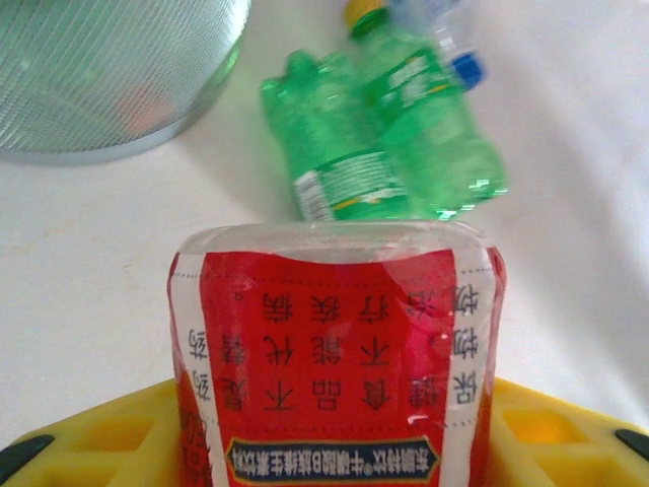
Where along the depth axis is the red-labelled plastic bottle located at (335, 355), counting from the camera? Roughly is fine. Write numbers in words.
Five centimetres

Point (107, 216) further away than point (106, 40)? Reply YES or NO.
YES

Is the gap between the camera and point (277, 208) smaller than 50 centimetres? Reply YES or NO.
YES

Which object lies further away from the lens, point (166, 263) or point (62, 95)?
Point (166, 263)

What's the distance between the red-labelled plastic bottle located at (335, 355) and point (178, 176)? Roughly is fine. Write numbers in words.
Twenty-one centimetres

